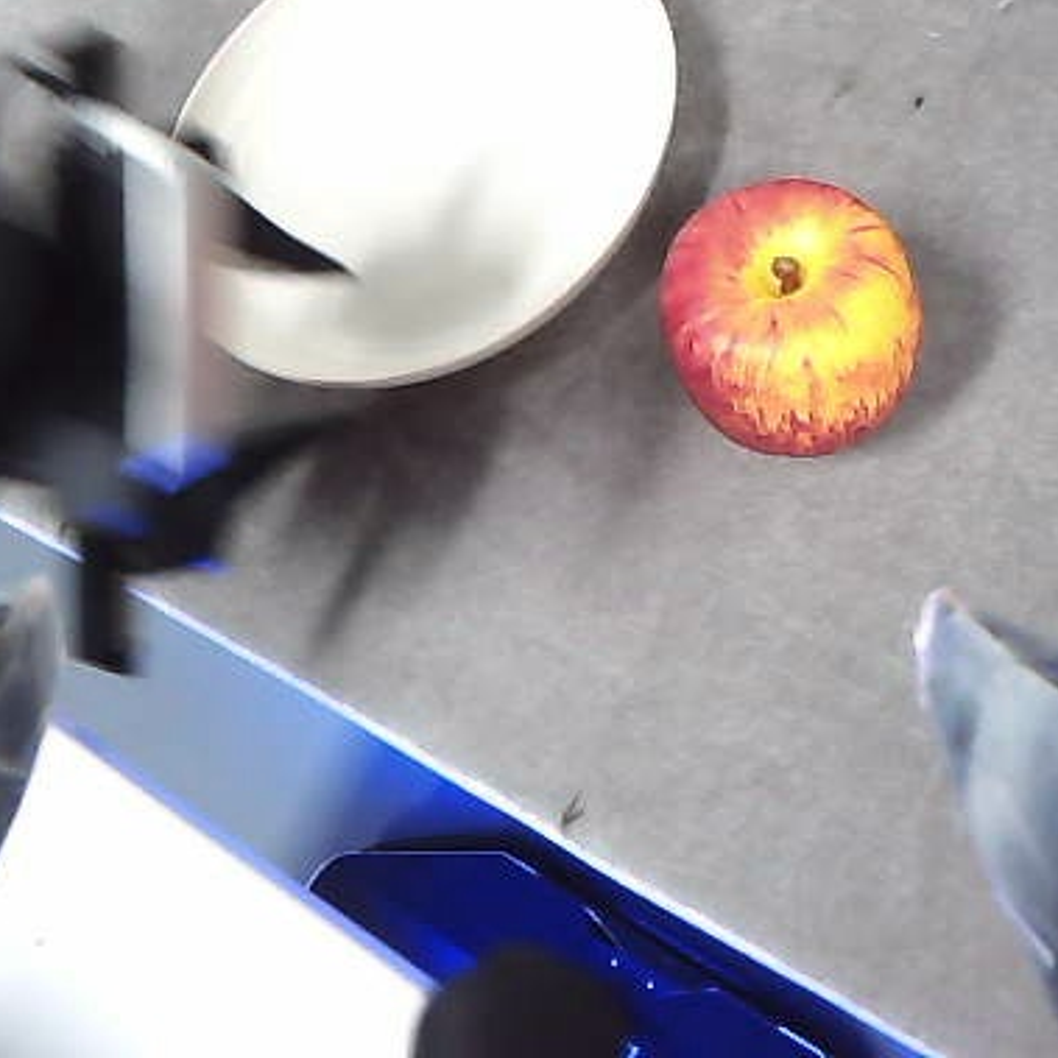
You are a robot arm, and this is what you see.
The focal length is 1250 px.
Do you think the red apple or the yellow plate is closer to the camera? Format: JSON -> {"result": "red apple"}
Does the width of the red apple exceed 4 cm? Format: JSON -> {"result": true}
